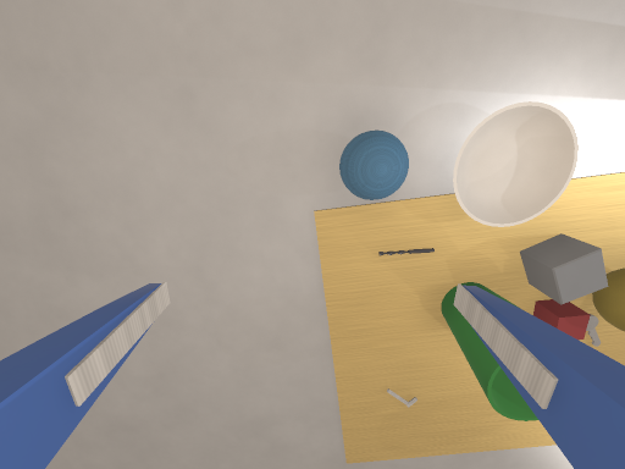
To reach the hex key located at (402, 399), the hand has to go right.
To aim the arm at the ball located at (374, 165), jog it 5cm to the right and 4cm up.
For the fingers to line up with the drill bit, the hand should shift 10cm to the right.
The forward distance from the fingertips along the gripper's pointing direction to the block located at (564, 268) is 13cm.
